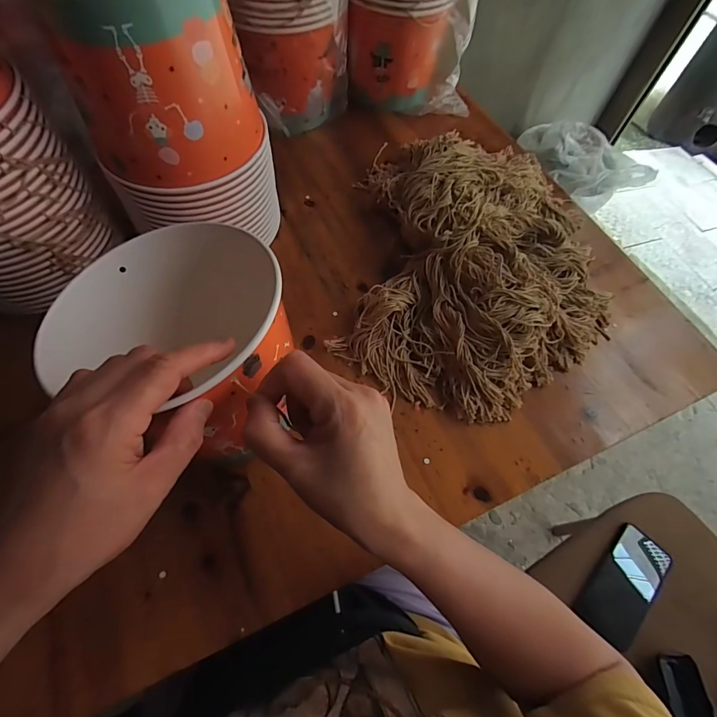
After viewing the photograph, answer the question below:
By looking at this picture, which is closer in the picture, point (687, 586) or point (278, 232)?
point (278, 232)

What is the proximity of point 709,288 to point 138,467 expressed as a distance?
1.95 meters

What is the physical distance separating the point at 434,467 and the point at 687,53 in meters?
2.68

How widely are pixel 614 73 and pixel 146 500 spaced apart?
59.61 inches

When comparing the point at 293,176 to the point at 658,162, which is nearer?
the point at 293,176

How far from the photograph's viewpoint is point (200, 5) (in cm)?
26.9

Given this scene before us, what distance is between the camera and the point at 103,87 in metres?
0.29

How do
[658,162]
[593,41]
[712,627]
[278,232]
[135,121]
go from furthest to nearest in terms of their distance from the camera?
1. [658,162]
2. [593,41]
3. [712,627]
4. [278,232]
5. [135,121]

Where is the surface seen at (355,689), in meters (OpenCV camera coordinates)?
(-0.002, 0.244, 0.288)

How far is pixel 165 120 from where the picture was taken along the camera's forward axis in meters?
0.30

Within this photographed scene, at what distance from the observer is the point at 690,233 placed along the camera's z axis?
1586 millimetres

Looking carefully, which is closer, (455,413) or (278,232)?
(455,413)

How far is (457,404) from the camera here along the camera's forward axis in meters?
0.39

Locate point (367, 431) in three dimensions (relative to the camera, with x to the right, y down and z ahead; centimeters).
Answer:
(0.5, 4.1, 21.7)

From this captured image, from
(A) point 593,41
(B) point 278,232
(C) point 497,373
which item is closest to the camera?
(C) point 497,373

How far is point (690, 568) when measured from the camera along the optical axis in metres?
0.57

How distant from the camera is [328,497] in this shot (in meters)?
0.22

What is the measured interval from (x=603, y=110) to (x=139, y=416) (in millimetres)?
1563

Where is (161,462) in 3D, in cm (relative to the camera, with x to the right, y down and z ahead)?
(-9.9, 5.2, 19.6)

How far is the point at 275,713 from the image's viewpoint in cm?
28.3

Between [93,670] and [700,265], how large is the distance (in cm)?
207.0

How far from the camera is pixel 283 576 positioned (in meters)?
0.32

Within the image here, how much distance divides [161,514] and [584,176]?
1153 millimetres
